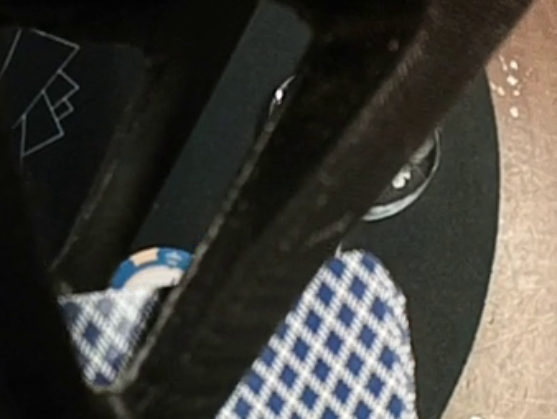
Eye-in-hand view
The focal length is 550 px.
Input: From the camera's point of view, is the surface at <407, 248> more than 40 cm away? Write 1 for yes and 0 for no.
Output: 0
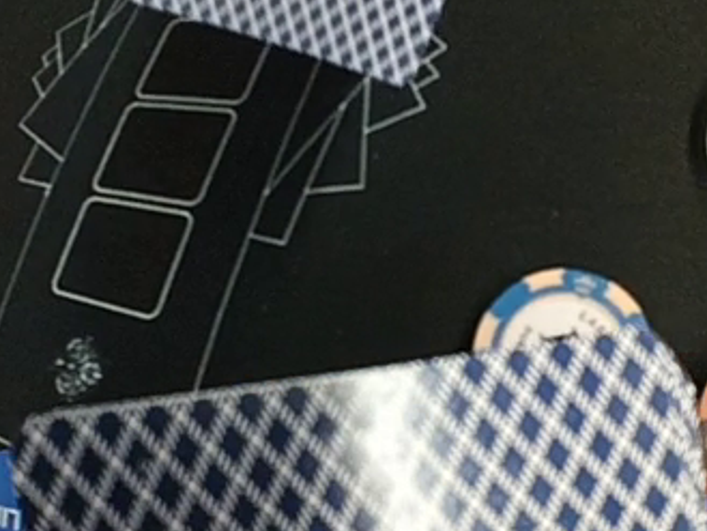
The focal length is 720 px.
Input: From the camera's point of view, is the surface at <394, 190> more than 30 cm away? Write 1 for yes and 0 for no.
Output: 0
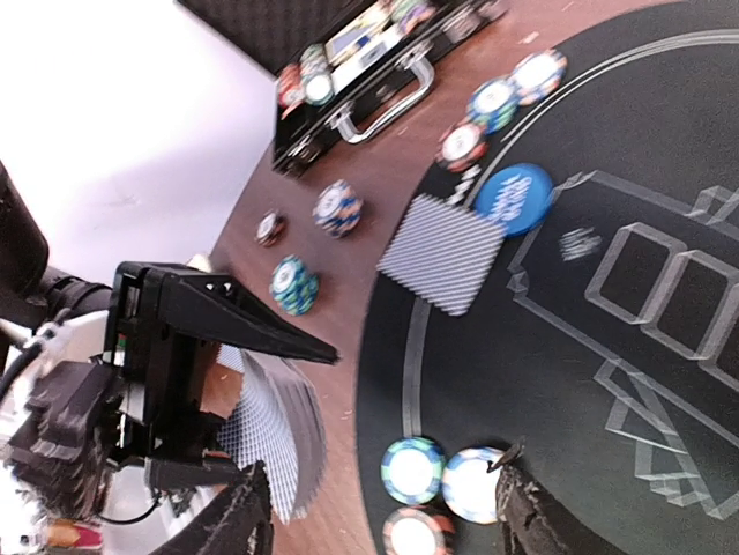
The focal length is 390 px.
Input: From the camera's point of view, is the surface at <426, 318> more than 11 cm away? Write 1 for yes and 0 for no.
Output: 1
